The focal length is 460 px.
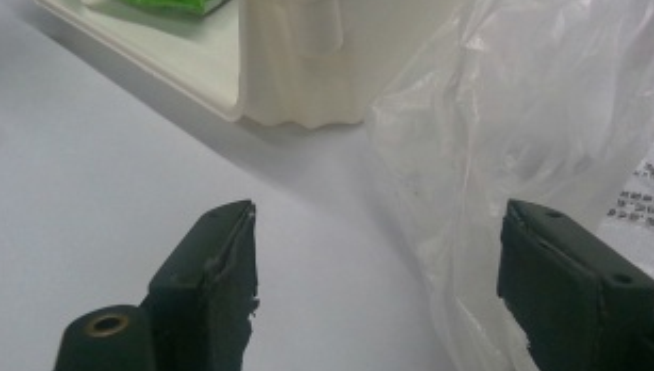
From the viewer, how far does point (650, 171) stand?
18.6cm

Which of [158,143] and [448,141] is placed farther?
[158,143]

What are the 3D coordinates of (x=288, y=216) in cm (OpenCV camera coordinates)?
(-1.6, 1.4, 20.1)

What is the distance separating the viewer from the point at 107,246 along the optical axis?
0.666 feet

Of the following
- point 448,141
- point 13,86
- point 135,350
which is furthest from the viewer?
point 13,86

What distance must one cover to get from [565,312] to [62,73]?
31.3 cm

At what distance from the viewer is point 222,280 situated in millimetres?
75

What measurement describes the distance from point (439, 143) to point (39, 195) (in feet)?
0.630

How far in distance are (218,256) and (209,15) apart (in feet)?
0.910

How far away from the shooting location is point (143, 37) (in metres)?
0.308

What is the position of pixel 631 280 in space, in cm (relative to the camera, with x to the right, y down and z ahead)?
(4.6, 1.4, 6.8)

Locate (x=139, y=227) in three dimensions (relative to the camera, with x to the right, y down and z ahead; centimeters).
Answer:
(-8.3, 1.9, 20.8)

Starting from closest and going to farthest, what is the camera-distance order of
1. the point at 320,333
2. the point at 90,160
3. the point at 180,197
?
the point at 320,333 → the point at 180,197 → the point at 90,160

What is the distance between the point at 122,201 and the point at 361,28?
0.440 ft

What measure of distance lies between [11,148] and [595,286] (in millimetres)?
283

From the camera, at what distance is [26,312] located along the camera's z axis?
0.612 ft

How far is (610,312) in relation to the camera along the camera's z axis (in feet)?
0.218

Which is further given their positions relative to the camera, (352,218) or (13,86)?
(13,86)

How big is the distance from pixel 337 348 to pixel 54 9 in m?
0.287

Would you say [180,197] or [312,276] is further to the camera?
[180,197]

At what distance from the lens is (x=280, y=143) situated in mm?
230

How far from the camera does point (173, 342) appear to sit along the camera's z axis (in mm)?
69

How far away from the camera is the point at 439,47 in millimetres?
219
